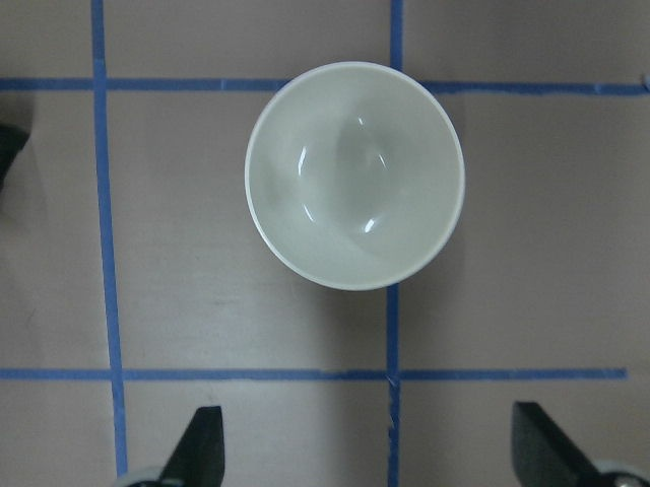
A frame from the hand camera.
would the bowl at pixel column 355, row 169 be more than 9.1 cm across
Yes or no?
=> Yes.
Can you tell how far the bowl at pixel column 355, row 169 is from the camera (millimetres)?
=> 374
